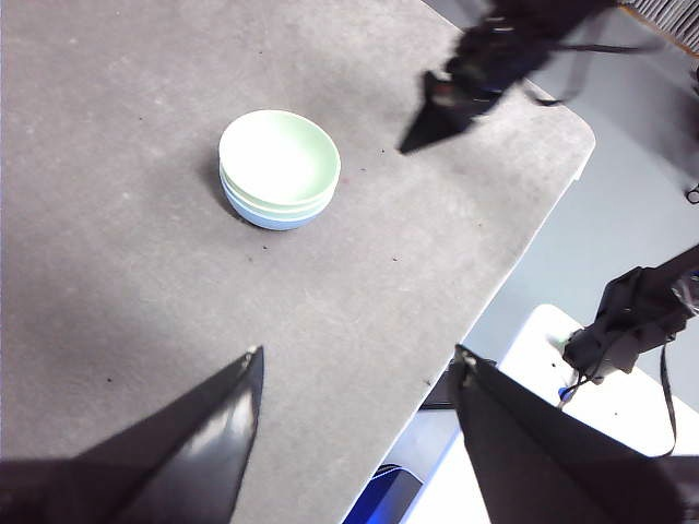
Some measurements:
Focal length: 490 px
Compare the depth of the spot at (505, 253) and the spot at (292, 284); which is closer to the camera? The spot at (292, 284)
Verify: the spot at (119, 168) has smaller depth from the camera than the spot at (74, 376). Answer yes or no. No
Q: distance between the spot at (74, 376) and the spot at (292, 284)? 0.235 meters
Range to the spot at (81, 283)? 0.518 meters
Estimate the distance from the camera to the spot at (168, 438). 0.084 meters
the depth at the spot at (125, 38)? 0.713 meters
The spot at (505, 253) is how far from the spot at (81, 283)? 0.528 meters
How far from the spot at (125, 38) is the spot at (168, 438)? 0.780 meters
